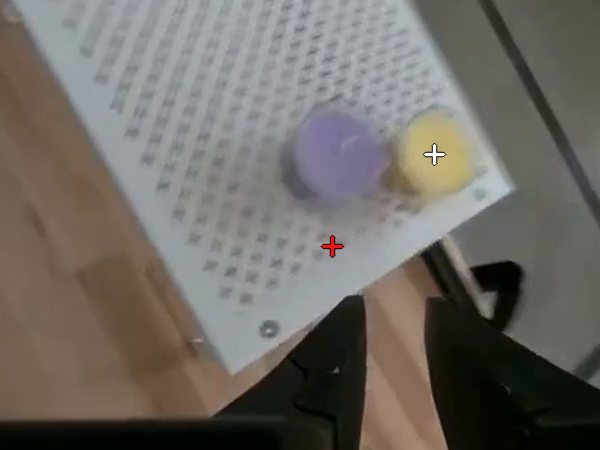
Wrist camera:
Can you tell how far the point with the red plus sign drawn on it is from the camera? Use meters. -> The point with the red plus sign drawn on it sits about 0.280 m away.
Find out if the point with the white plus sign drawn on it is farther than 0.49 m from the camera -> No
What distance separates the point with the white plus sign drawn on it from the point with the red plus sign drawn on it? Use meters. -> 0.080 m
